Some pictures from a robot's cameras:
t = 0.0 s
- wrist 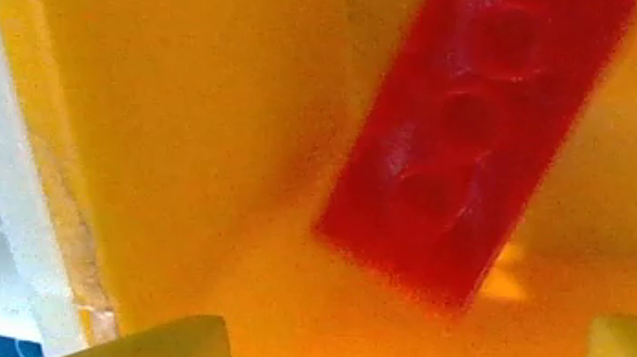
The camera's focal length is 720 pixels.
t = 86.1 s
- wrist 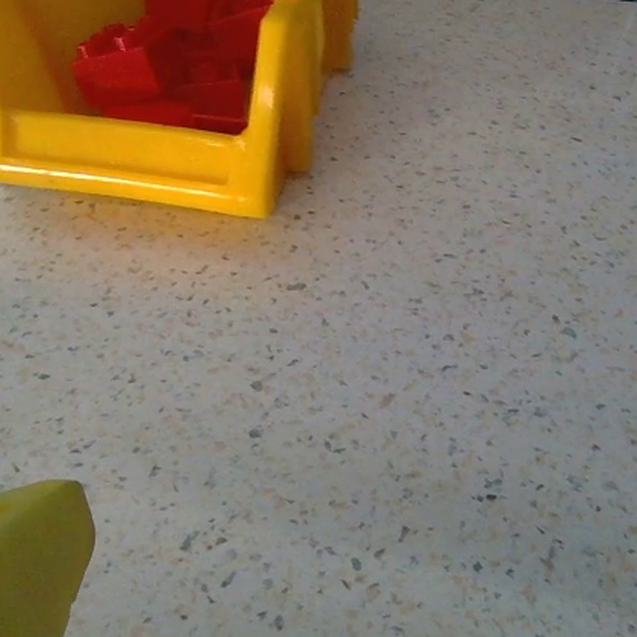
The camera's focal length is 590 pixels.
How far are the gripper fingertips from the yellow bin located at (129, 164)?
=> Close to 174 millimeters.
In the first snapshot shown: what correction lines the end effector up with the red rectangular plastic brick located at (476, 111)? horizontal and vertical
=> The offset is 11 millimeters to the right and 18 millimeters up.
